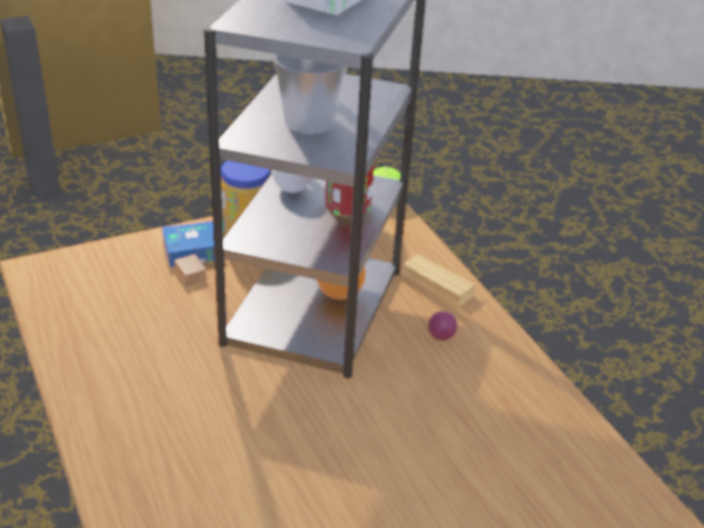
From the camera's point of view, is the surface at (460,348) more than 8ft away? no
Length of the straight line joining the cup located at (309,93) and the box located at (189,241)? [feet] 1.4ft
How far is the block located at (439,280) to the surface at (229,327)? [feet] 1.1ft
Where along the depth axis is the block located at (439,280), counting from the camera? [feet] 4.9ft
